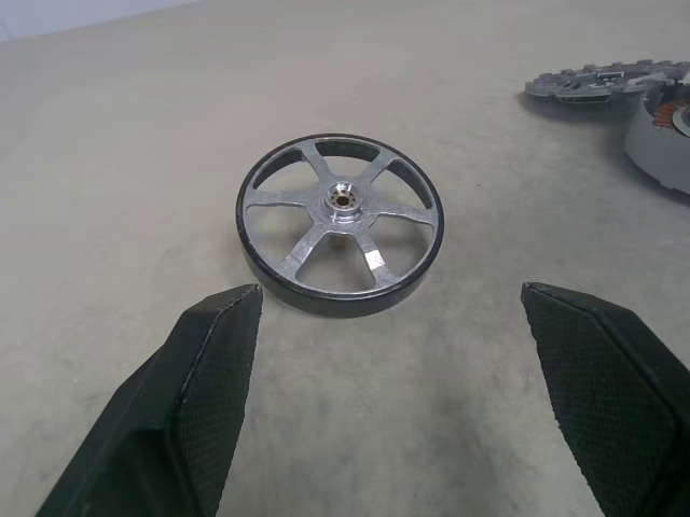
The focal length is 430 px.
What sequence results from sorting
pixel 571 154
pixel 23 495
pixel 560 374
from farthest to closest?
pixel 571 154, pixel 23 495, pixel 560 374

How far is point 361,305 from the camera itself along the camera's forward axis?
0.482 ft

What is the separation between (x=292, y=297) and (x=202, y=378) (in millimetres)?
86

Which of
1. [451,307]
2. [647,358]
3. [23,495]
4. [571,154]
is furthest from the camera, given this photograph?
[571,154]

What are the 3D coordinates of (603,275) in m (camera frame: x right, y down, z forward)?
(0.100, 0.004, 0.164)

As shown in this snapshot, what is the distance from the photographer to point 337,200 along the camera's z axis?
6.27 inches

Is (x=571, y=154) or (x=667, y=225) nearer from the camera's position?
(x=667, y=225)

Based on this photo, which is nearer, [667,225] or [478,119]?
[667,225]

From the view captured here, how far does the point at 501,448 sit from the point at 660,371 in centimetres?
7.1

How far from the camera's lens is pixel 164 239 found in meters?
0.188

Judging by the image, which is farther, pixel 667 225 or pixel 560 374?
pixel 667 225

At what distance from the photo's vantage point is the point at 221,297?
8.9 centimetres

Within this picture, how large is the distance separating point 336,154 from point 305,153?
0.056ft

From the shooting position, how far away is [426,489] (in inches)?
4.53

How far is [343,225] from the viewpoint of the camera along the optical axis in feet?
0.505

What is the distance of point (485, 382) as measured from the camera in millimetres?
136

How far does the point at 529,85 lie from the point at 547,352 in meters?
0.236

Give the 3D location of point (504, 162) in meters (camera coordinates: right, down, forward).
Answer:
(0.083, -0.054, 0.223)

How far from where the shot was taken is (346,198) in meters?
0.158

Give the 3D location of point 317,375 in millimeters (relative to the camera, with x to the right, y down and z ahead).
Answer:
(-9, 36, 140)

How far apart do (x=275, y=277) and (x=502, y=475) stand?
3.60 inches

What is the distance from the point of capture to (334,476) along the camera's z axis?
0.118 m

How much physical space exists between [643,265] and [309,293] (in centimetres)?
13.1
